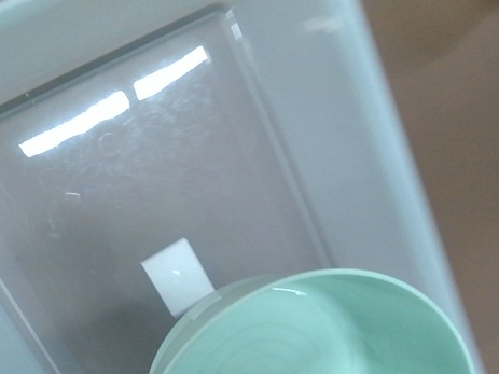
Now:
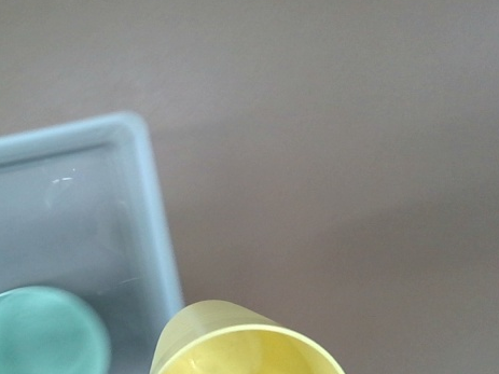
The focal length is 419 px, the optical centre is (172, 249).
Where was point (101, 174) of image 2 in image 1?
[216, 55]
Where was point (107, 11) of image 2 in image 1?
out of view
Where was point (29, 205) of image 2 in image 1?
[135, 117]
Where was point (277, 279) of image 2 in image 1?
[456, 151]
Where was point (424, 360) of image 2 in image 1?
out of view
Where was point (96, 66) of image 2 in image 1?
out of view
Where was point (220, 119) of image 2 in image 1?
out of view
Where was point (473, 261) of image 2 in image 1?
out of view
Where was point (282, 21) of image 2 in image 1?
out of view
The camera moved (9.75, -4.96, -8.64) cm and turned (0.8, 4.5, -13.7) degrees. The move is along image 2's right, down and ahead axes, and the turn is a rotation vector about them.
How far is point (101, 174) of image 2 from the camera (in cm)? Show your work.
Same point in image 1: (216, 55)
Lens distortion: small
Without the rotation = (216, 55) rotated by (-0.8, -4.5, 13.7) degrees = (226, 76)
Disparity in x = 226 - 101 = 125 px
Pixels from centre = 226 - 172 = 54 px
Depth = (focal length * move right - pixels from centre * move ahead) / disparity = (419 * 9.75 - 54 * (-8.64)) / 125 = (4085.25 - (-466.56)) / 125 = 4551.81 / 125 = 36.4 cm
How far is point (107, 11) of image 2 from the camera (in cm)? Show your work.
Same point in image 1: out of view, so can't triangulate
Depth by eye: about 34.1 cm
